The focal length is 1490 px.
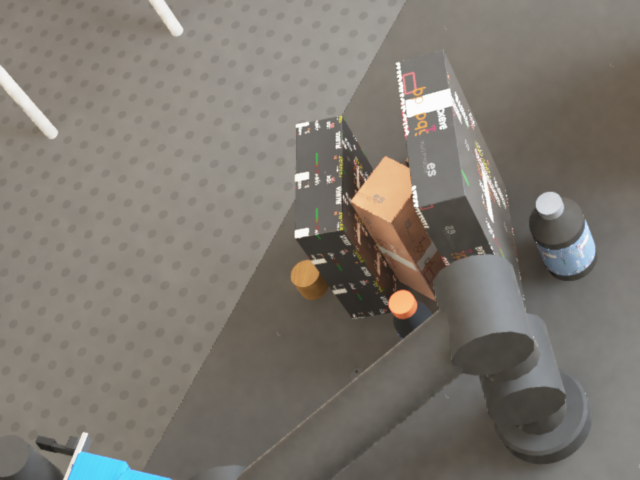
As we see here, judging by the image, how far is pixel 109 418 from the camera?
303.8 centimetres

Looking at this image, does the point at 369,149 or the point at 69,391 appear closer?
the point at 369,149

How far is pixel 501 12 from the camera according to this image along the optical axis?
2051 millimetres

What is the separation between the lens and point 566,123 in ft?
6.317

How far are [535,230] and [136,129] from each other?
180.4cm

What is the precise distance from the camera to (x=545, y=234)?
1.736 metres

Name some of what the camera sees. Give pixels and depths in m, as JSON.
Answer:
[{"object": "bottle", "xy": [562, 237], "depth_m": 1.731}]

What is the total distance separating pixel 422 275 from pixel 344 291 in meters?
0.099

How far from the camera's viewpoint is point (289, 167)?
3201 millimetres

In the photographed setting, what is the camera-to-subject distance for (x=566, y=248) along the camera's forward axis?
5.725 feet

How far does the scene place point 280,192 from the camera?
3.176 meters

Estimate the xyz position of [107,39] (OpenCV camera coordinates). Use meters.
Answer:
(-0.510, -0.481, 3.577)

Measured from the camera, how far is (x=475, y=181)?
1657mm

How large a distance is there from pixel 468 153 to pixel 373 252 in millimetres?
216

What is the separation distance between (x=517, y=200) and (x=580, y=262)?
0.150 meters

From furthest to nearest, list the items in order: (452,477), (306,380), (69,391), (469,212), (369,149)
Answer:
(69,391) → (369,149) → (306,380) → (452,477) → (469,212)

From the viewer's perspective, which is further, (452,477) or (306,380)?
(306,380)

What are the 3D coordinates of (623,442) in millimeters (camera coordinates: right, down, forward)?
(344, 229, 1688)
